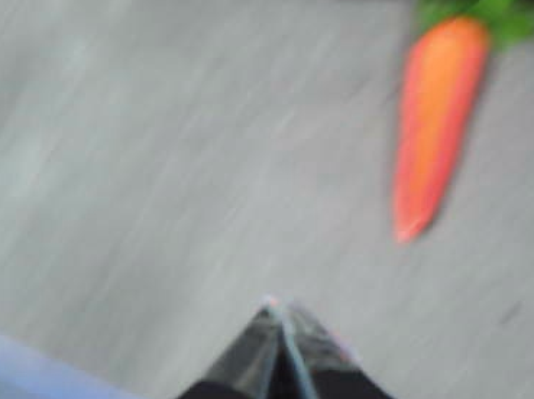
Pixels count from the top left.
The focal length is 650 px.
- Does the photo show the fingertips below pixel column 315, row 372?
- no
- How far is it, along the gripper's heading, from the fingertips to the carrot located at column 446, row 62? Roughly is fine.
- 28cm
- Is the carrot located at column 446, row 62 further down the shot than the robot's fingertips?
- no
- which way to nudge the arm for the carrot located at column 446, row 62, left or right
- right
